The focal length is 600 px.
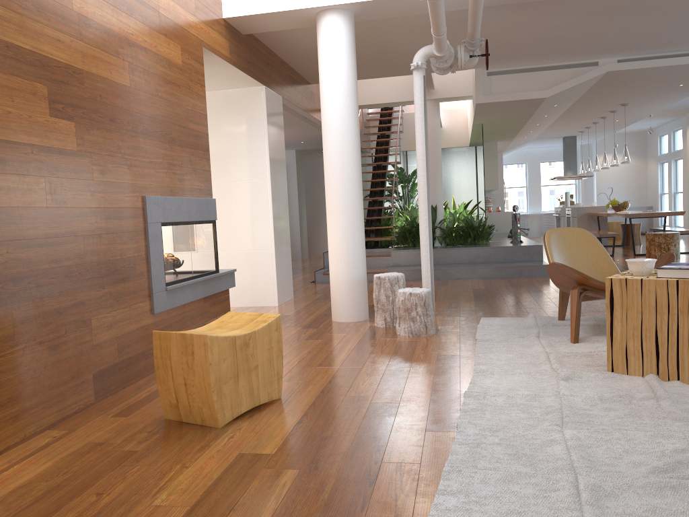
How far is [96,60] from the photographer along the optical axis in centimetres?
323

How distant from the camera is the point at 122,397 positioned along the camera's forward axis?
3.21 metres

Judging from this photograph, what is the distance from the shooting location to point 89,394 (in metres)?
3.06

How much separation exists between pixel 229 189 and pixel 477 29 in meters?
2.91

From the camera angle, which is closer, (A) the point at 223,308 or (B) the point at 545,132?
(A) the point at 223,308

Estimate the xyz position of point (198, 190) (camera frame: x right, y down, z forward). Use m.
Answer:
(-1.09, -0.50, 4.43)

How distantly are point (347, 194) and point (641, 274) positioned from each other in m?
2.52

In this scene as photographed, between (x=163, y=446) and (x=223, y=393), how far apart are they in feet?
1.11

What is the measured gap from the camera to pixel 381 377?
3.35 metres

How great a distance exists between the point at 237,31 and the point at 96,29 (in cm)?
231

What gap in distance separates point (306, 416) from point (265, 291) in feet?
11.8

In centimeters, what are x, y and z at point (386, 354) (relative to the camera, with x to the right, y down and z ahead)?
(27, 62, 388)

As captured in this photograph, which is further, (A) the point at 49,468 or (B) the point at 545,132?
(B) the point at 545,132

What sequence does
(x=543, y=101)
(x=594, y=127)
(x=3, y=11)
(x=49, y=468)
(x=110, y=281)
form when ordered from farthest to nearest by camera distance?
1. (x=594, y=127)
2. (x=543, y=101)
3. (x=110, y=281)
4. (x=3, y=11)
5. (x=49, y=468)

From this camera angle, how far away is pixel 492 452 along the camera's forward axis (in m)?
2.23

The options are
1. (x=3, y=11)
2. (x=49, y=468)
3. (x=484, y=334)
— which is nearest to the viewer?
(x=49, y=468)

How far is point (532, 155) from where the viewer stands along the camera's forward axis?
17.1m

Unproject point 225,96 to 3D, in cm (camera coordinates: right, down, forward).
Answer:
(-123, -168, 619)

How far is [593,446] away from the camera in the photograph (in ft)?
7.35

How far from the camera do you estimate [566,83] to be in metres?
7.50

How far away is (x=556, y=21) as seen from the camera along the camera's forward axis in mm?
5885

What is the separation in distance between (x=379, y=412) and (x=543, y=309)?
298 centimetres

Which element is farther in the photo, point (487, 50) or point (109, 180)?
point (487, 50)
